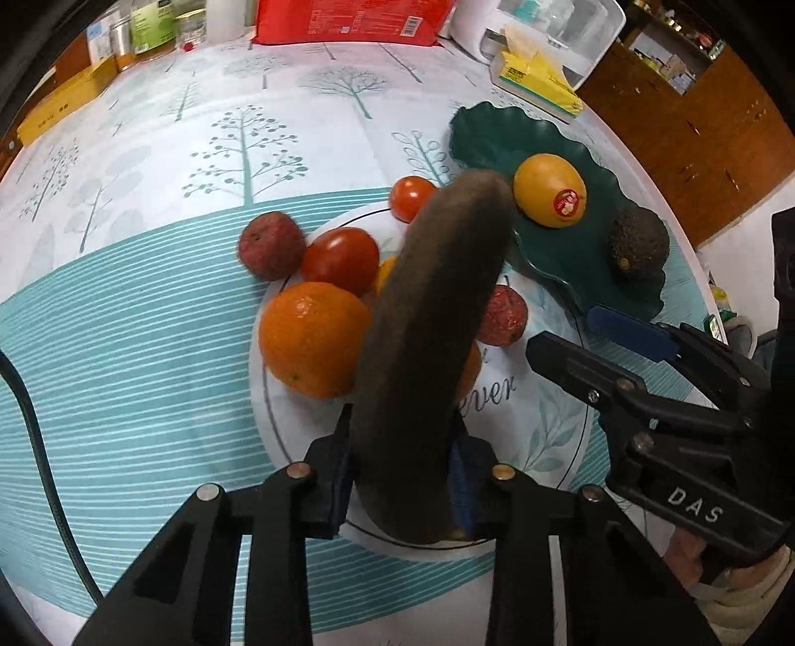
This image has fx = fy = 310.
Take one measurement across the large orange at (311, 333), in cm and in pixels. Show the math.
Physical span ≈ 4.1 cm
Endpoints: (296, 390), (325, 283)
Apparent span = sqrt((325 - 296)^2 + (390 - 283)^2) = 111 px
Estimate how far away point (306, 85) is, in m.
0.206
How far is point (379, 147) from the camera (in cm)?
19.1
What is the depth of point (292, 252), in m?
0.125
